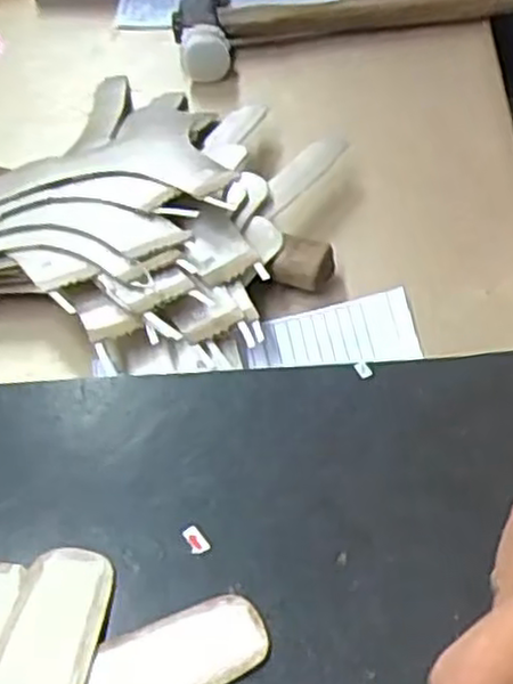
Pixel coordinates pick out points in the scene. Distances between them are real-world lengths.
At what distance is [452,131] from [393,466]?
0.781ft

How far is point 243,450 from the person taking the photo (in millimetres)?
317

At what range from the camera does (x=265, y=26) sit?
20.48 inches

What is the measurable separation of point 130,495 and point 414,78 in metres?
0.315

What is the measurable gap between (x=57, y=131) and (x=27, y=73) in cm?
5.6

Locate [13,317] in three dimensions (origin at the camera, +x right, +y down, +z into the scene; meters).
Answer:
(-0.111, -0.010, 0.395)

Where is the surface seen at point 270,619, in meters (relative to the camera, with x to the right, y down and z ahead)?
(0.005, 0.095, 0.274)

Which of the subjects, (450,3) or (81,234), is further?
(450,3)

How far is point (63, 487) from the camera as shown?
0.318m

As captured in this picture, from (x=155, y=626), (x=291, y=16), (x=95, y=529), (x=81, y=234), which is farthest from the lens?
(x=291, y=16)

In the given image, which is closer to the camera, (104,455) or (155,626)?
(155,626)

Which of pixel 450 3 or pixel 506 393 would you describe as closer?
pixel 506 393

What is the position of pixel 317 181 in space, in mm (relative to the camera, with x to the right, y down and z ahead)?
(31, -79, 420)

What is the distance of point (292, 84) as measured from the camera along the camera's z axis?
19.88 inches

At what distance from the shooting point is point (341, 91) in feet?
1.608

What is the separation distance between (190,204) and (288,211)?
57 mm

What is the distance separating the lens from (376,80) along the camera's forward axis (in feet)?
1.628

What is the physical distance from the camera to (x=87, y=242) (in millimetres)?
372

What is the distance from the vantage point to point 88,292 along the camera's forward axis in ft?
1.213

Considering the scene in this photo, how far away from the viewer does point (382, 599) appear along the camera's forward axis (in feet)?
0.901

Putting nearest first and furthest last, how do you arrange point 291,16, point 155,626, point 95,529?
1. point 155,626
2. point 95,529
3. point 291,16

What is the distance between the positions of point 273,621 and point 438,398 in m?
0.112

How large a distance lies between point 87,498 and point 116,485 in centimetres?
1.2
